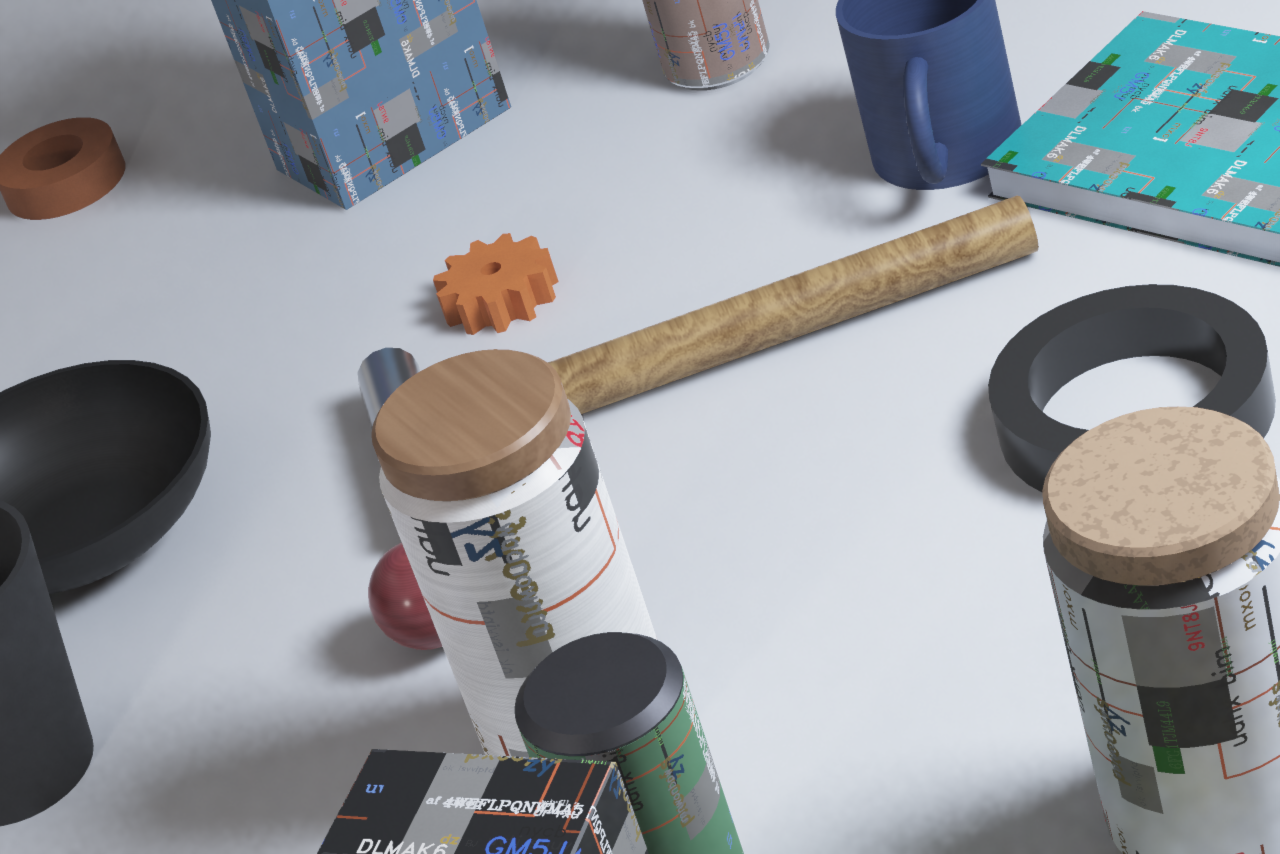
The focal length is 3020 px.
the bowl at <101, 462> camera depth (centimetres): 131
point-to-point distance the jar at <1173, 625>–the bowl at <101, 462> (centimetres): 57
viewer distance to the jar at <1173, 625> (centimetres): 89
